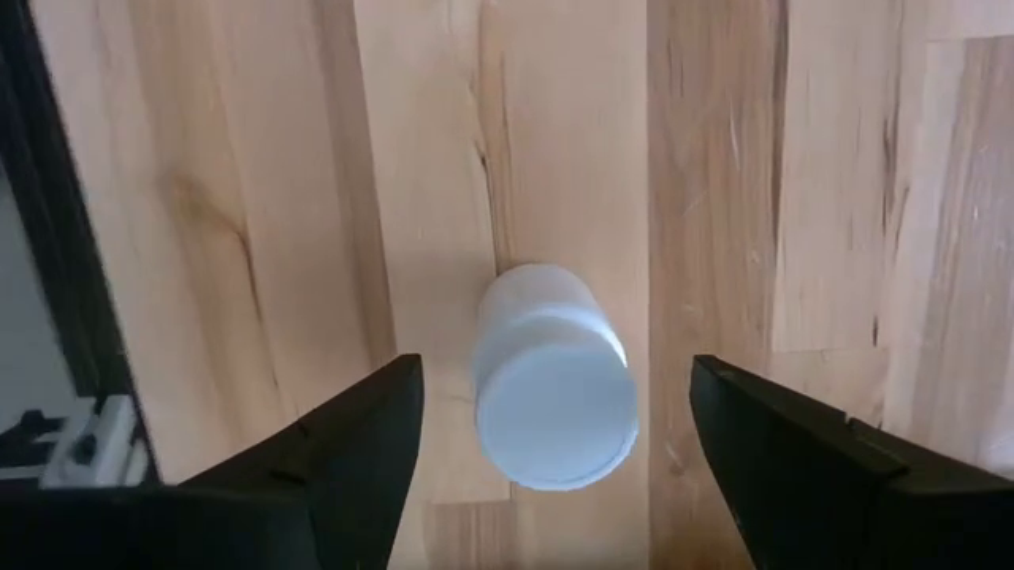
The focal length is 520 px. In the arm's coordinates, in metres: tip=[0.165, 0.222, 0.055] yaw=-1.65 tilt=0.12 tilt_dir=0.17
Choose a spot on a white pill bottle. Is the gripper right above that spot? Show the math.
White pill bottle: at (553, 377)
Where the gripper would land: (566, 372)
Error right in the image ~ -0.003 m
Error up in the image ~ -0.001 m
Image right, in the arm's axes = (cos(yaw), sin(yaw)) = (cos(-1.65), sin(-1.65)) = (-0.079, -0.997)
Image up, in the arm's axes = (-sin(yaw), cos(yaw)) = (0.997, -0.079)
Move = error right * image right + error up * image up = -0.003 * (-0.079, -0.997) + (-0.001) * (0.997, -0.079) = (-0.001, 0.003) m
New position = tip + move = (0.165, 0.222) + (-0.001, 0.003) = (0.164, 0.225) m
Distance to move = sqrt((-0.001)**2 + 0.003**2) = 0.003 m
Lined up (within 0.02 m)? 0.003 < 0.02, so yes
